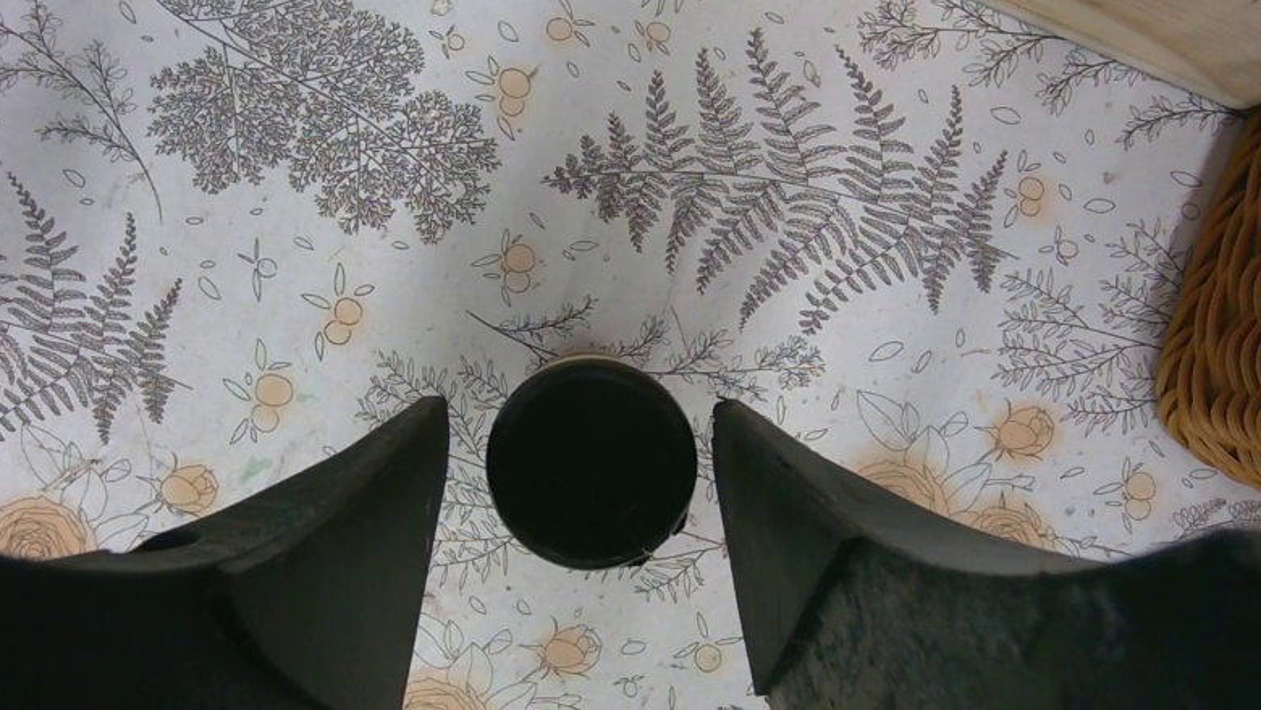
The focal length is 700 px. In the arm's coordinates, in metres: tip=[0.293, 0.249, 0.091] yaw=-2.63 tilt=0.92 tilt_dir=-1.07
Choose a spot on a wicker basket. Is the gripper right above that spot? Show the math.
Wicker basket: pixel (1211, 355)
Going straight down, the gripper lands at: (577, 411)
Offset right in the image ~ 0.198 m
Offset up in the image ~ 0.012 m
Image right, in the arm's axes = (cos(yaw), sin(yaw)) = (cos(-2.63), sin(-2.63)) = (-0.872, -0.490)
Image up, in the arm's axes = (-sin(yaw), cos(yaw)) = (0.490, -0.872)
Move = offset right * image right + offset up * image up = 0.198 * (-0.872, -0.490) + 0.012 * (0.490, -0.872) = (-0.167, -0.107) m
Goal = tip + move = (0.293, 0.249) + (-0.167, -0.107) = (0.126, 0.142) m
Length of the move = sqrt((-0.167)**2 + (-0.107)**2) = 0.198 m
Lined up (within 0.02 m)? 0.198 >= 0.02, so no
